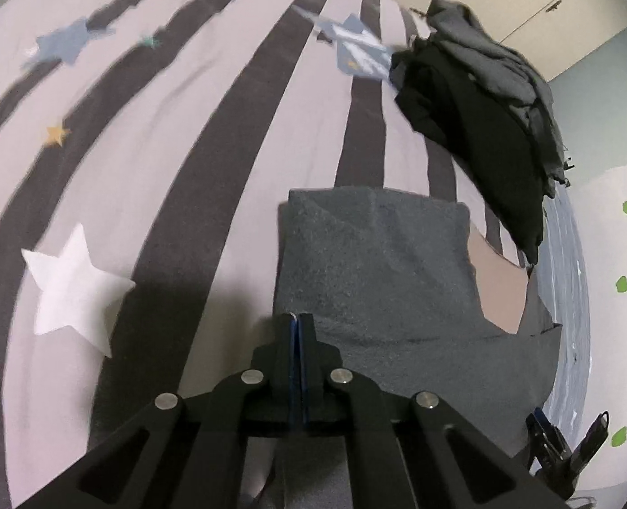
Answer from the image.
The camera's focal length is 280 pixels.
Given 80 millimetres, is the spot at (x=122, y=169) nearer the camera than that? No
How far into the scene is the spot at (x=285, y=138), counting from the camera? No need to be exact. In this image, the depth of the spot at (x=285, y=138) is roughly 185 millimetres.
depth from camera for the spot at (x=440, y=70)
No need to be exact. In camera coordinates, the spot at (x=440, y=70) has a depth of 241 millimetres.
What is the depth value of the spot at (x=317, y=419)? No need to be exact. In this image, the depth of the spot at (x=317, y=419) is roughly 65 millimetres.
Report the depth value at the spot at (x=473, y=225). No need to be exact. Relative to the camera, the spot at (x=473, y=225) sits at a depth of 263 millimetres.
How far is the spot at (x=238, y=398) from me, looking through this camera? No need to be exact. From the look of it, the spot at (x=238, y=398) is 67 millimetres from the camera.
